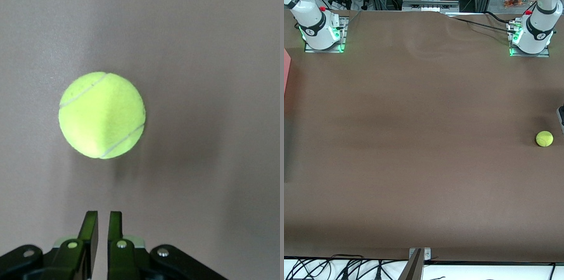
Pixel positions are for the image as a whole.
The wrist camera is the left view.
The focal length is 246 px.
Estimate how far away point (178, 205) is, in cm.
23.5
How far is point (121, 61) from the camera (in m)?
0.212
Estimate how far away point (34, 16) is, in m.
0.202
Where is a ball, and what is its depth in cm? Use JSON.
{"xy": [103, 114], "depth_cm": 17.4}
